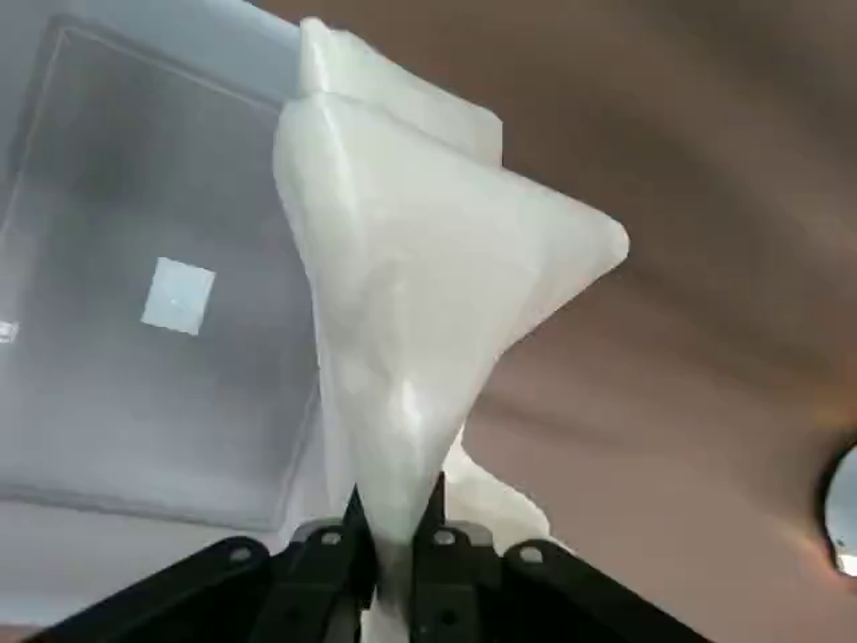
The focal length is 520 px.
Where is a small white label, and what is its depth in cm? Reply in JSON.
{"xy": [178, 295], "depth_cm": 34.7}
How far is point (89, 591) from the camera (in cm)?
27.9
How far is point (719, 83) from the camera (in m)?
0.467
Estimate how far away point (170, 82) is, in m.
0.330
